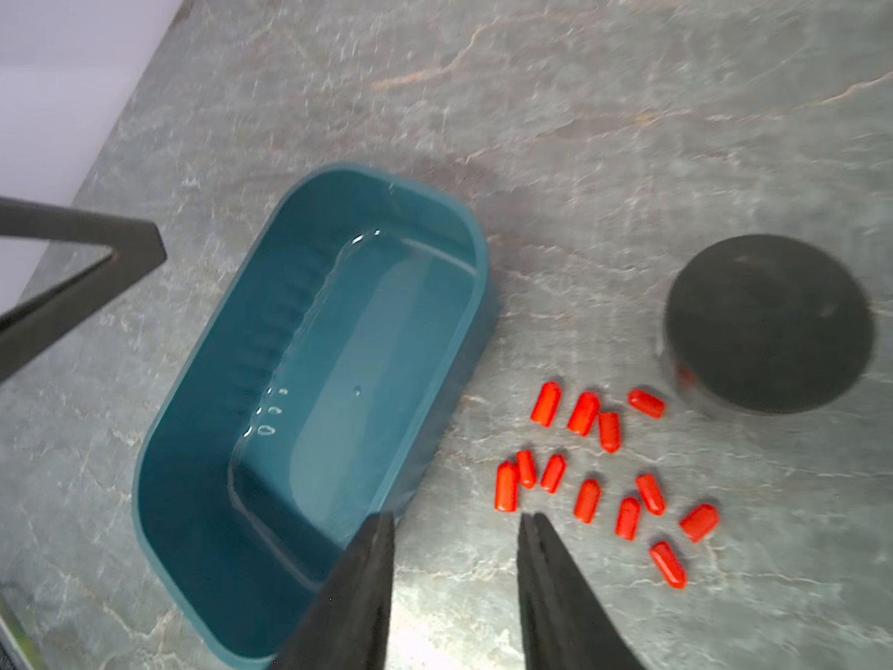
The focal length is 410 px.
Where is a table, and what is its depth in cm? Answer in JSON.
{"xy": [688, 75], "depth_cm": 26.8}
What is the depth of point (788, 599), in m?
0.180
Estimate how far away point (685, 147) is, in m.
0.255
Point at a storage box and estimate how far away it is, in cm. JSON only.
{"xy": [196, 443], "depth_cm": 27.7}
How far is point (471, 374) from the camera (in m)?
0.260
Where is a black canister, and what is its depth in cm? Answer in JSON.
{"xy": [768, 322], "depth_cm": 16.2}
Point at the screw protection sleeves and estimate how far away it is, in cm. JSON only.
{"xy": [582, 414], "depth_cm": 22.3}
